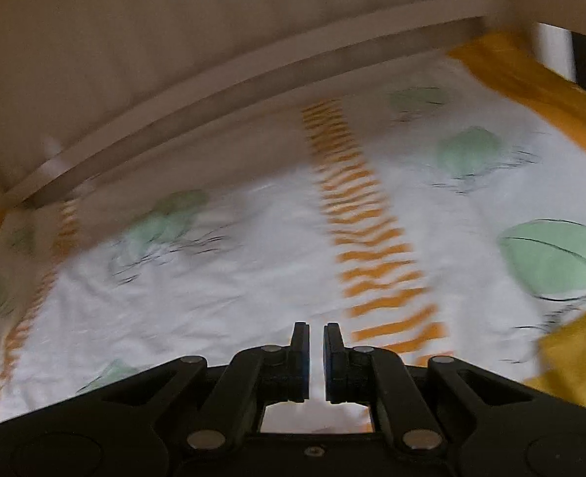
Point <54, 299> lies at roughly 71 centimeters from the camera.
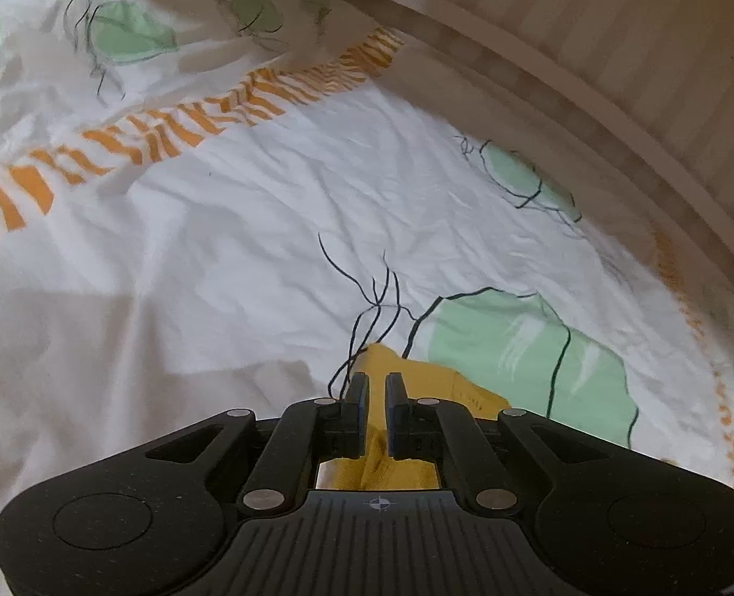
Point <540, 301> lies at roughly 37 centimeters from the camera.
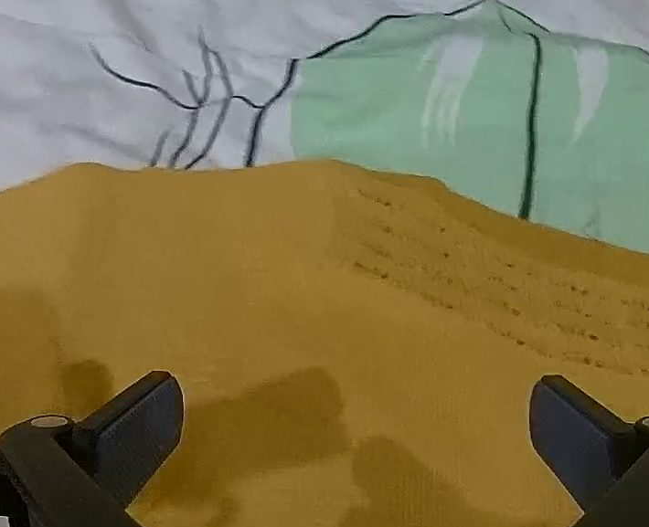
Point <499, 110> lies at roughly 31 centimeters from the camera.
